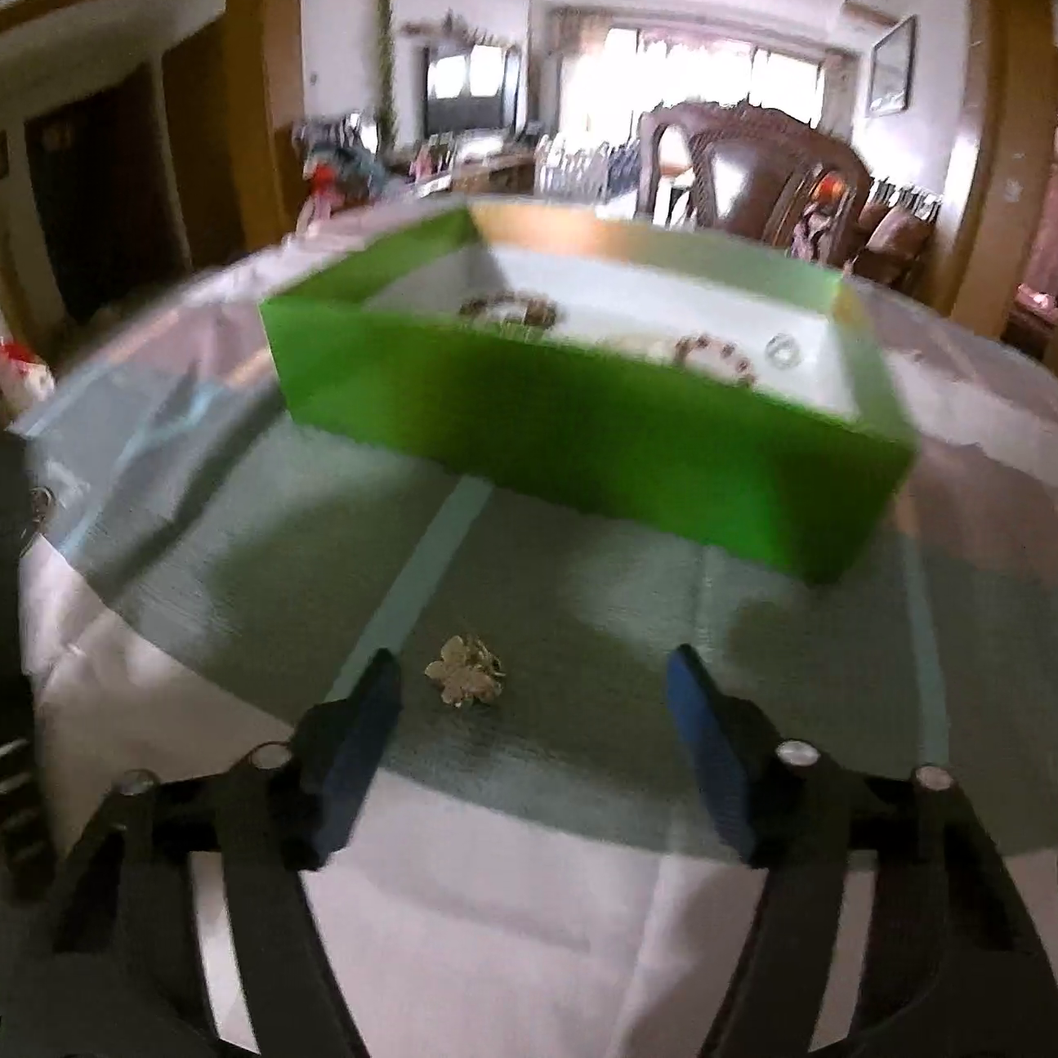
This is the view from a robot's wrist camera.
Is the small brooch over 0.01 m across? True or false?
True
If the small brooch were slid to the green box at (584, 438), which way would it move in the image, down or up?
Up
